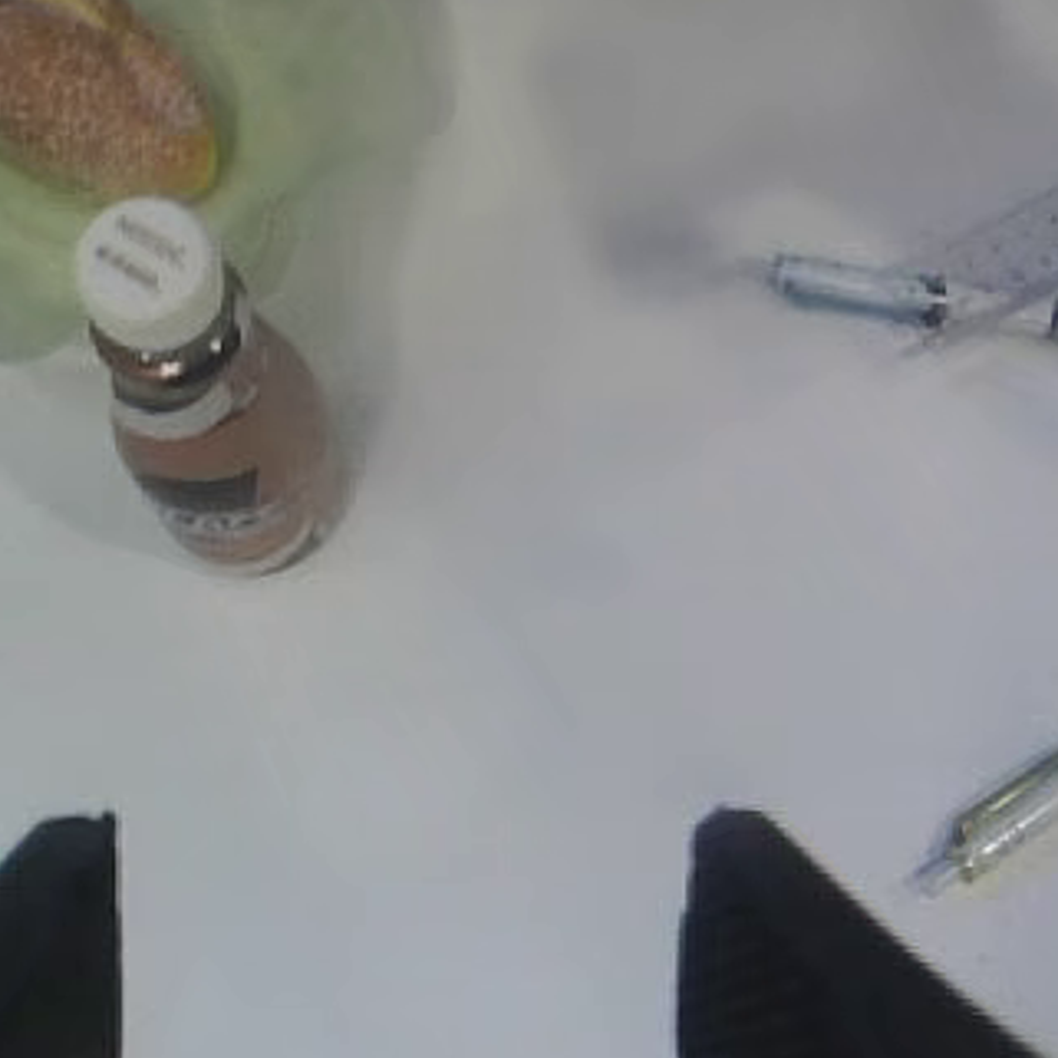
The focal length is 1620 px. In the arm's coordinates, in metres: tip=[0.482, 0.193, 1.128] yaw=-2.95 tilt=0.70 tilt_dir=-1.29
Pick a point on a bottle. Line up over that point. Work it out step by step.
Bottle: pixel (222, 423)
Where the gripper would land: (475, 1031)
Gap right in the picture ≈ -0.060 m
Gap up in the picture ≈ 0.139 m
Picture right, in the arm's axes = (cos(yaw), sin(yaw)) = (cos(-2.95), sin(-2.95)) = (-0.982, -0.190)
Picture up, in the arm's axes = (-sin(yaw), cos(yaw)) = (0.190, -0.982)
Move = gap right * picture right + gap up * picture up = -0.060 * (-0.982, -0.190) + 0.139 * (0.190, -0.982) = (0.085, -0.125) m
New position = tip + move = (0.482, 0.193) + (0.085, -0.125) = (0.567, 0.068) m
Length of the move = sqrt(0.085^2 + (-0.125)^2) = 0.151 m
Lined up to begin with (within 0.02 m)? 0.151 >= 0.02, so no
